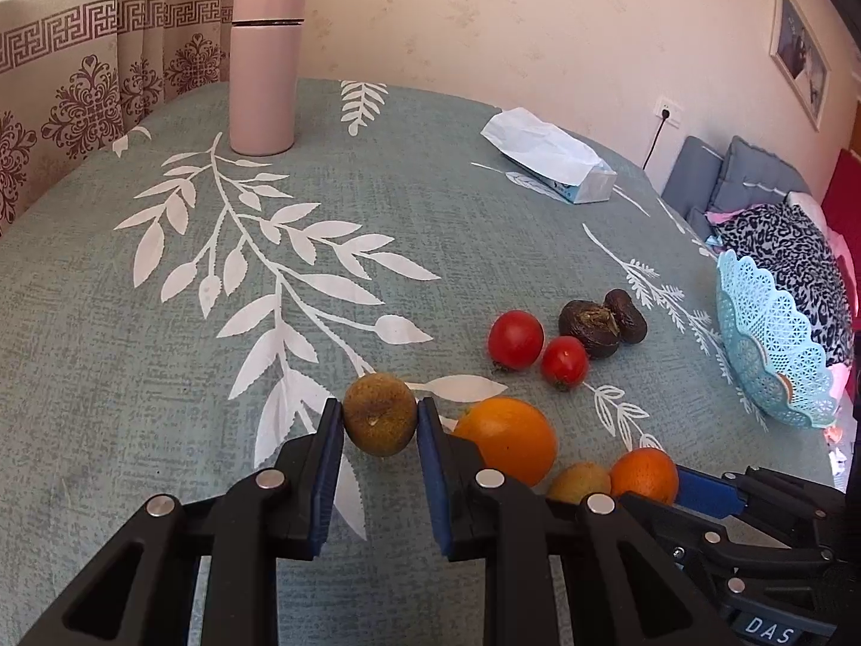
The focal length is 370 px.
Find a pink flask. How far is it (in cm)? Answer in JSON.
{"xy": [264, 70], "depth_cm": 24.8}
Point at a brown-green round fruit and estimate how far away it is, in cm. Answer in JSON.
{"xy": [379, 422], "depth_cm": 11.0}
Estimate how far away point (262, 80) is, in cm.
25.4
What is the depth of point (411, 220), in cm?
25.4
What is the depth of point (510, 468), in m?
0.116
